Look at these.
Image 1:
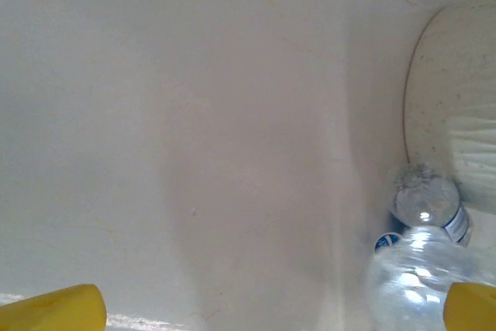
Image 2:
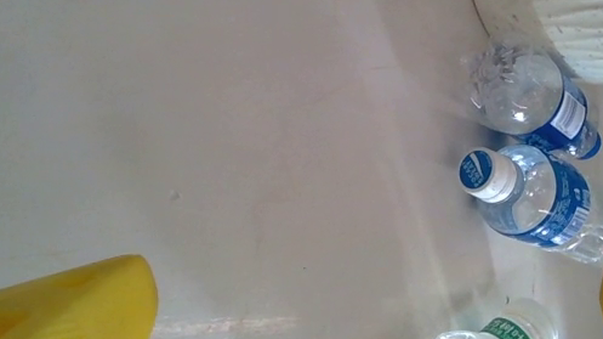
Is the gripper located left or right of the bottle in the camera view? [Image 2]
left
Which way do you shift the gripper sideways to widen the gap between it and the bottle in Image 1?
left
